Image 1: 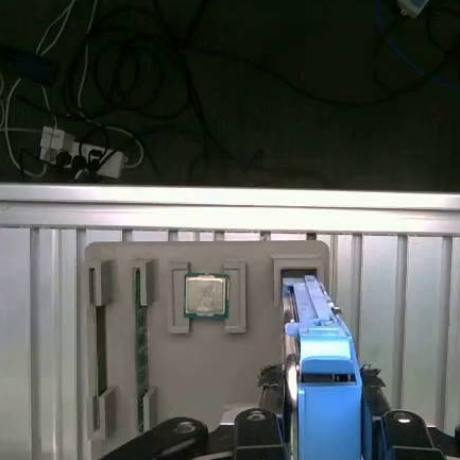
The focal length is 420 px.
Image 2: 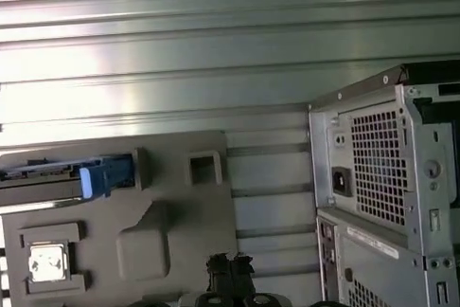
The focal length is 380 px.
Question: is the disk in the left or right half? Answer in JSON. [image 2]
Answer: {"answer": "left"}

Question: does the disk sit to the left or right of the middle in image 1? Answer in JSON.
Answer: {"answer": "right"}

